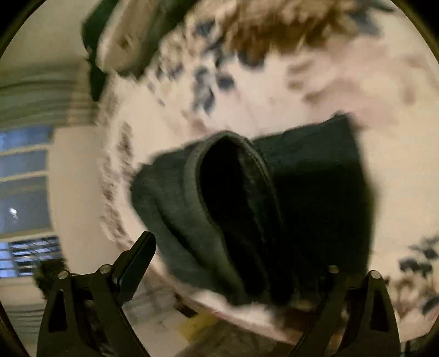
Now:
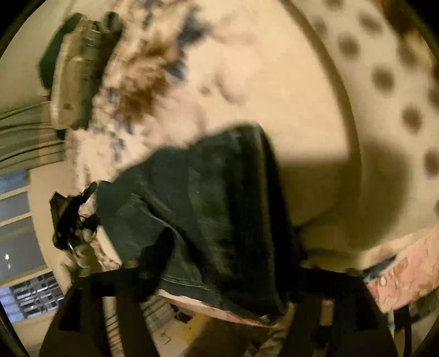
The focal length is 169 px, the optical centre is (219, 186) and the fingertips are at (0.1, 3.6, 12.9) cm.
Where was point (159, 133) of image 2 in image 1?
[315, 85]
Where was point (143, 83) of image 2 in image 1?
[288, 13]
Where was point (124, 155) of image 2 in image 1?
[221, 101]
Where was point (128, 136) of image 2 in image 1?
[241, 71]
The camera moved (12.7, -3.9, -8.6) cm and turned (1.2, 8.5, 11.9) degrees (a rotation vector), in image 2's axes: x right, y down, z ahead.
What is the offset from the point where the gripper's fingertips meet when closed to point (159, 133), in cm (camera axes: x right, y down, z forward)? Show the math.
Same point in image 1: (315, 85)
Lens distortion: too large to triangulate
Depth by eye ≈ 20.3 cm
Right of the camera ≈ -7.9 cm
Down from the camera ≈ -6.8 cm
From the fingertips = (right, down, depth) - fingertips = (-7.9, -6.8, 20.3) - (0.1, 3.6, 12.9) = (-8.0, -10.4, 7.4) cm
Would the fingertips close on that exact spot? no
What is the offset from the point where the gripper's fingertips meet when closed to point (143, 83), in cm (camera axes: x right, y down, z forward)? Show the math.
Same point in image 1: (288, 13)
Lens distortion: too large to triangulate
Depth by eye ≈ 20.4 cm
Right of the camera ≈ -11.7 cm
Down from the camera ≈ -15.7 cm
From the fingertips = (right, down, depth) - fingertips = (-11.7, -15.7, 20.4) - (0.1, 3.6, 12.9) = (-11.8, -19.3, 7.5) cm
Would the fingertips close on that exact spot? no
